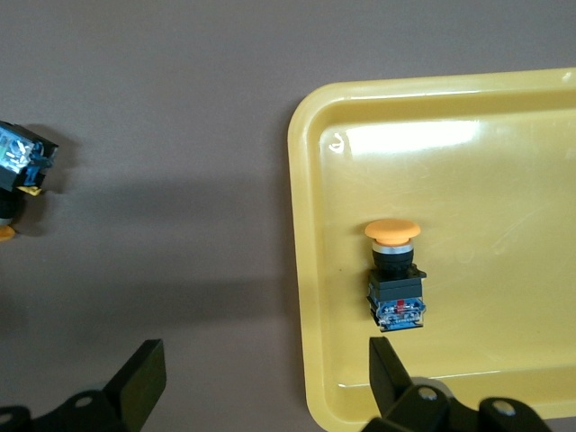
Question: Would moving the gripper 4cm in its pointing direction leave it still before the yellow button seen at (x=393, y=274)? Write 1 for yes and 0 for no.
Answer: 1

Question: I need to line up with the yellow button seen at (x=393, y=274). How far sideways, in cm? Answer in a sentence.
Answer: To be in line with the yellow button seen at (x=393, y=274), the fingertips should slide 8.7cm to the right.

Question: In the eye-in-hand camera, how far vertically is the yellow button seen at (x=393, y=274) from the gripper's approach line, in cm? Answer in a sentence.
Answer: In the gripper frame, the vertical correction needed to align with the yellow button seen at (x=393, y=274) is 0.8cm up.

